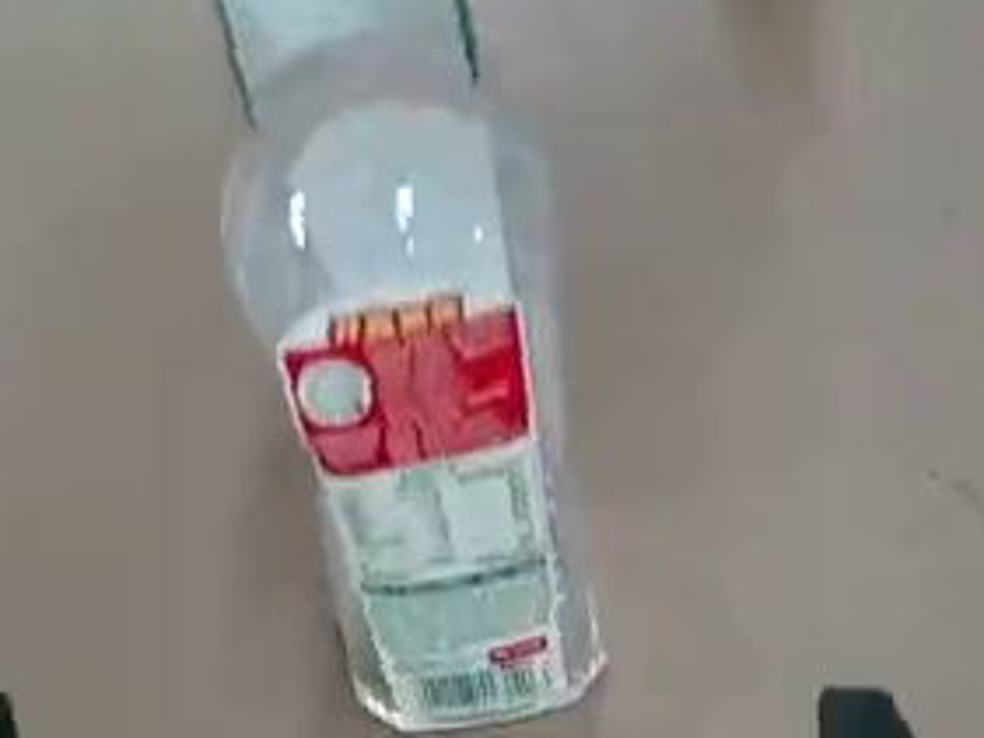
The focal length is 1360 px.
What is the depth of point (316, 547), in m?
0.345
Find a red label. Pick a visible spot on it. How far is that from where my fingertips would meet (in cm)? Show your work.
Where the fingertips would meet: at (430, 697), depth ≈ 15.6 cm
Red label: at (411, 382), depth ≈ 23.4 cm
Forward = object depth - fingertip depth = 23.4 - 15.6 = 7.8 cm
Right of the fingertips ≈ -0.8 cm
Down from the fingertips ≈ -2.7 cm
Straight-line distance = √(forward² + right² + down²) = √(7.8² + (-0.8)² + (-2.7)²) = 8.3 cm
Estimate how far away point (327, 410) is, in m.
0.236
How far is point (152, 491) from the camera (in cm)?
36.8
